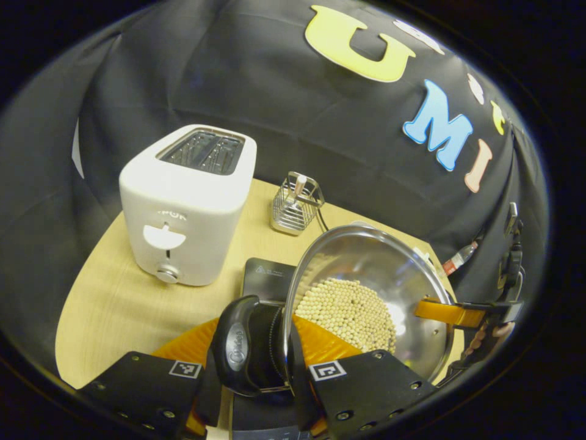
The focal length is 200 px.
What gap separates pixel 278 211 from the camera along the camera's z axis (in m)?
0.418

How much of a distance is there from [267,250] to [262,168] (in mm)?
304

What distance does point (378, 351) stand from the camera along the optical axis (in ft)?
0.234

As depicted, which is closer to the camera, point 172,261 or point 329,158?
point 172,261

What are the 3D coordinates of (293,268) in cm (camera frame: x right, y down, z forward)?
(0.3, 8.8, 30.3)

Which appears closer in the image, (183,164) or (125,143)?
(183,164)

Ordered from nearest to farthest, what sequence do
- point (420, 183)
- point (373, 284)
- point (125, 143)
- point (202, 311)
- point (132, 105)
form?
point (202, 311) < point (373, 284) < point (132, 105) < point (125, 143) < point (420, 183)

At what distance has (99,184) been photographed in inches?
16.33

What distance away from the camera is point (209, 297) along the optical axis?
0.811 feet

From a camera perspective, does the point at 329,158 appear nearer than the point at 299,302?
No

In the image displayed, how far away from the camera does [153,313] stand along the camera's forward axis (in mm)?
184

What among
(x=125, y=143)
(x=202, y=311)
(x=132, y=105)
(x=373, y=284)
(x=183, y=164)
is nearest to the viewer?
(x=183, y=164)

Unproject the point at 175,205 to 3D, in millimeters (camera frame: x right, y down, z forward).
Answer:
(-97, -14, 140)

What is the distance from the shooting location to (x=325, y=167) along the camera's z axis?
1.912ft

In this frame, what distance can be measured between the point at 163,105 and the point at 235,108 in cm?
20.0

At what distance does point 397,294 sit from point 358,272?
0.295 ft

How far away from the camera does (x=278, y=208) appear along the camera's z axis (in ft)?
1.371

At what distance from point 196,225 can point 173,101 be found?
0.459m

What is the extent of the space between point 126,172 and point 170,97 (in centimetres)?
40.8

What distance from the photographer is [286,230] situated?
429 mm

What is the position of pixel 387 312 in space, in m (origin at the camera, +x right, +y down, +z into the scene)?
(0.150, 0.154, 0.240)

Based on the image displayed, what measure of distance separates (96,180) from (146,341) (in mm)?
649

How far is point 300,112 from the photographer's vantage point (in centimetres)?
45.1
